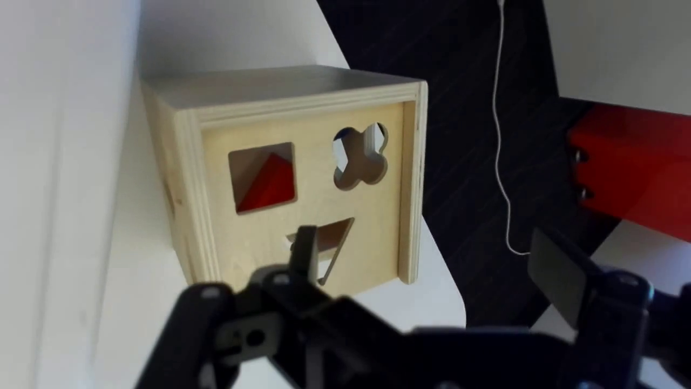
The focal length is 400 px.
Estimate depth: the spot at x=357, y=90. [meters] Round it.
0.21m

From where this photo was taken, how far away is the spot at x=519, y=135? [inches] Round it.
68in

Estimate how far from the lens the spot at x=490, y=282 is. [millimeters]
2000mm

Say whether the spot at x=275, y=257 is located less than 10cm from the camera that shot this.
no

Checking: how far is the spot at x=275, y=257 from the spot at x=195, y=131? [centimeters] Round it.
9cm

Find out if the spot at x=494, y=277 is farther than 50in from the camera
yes

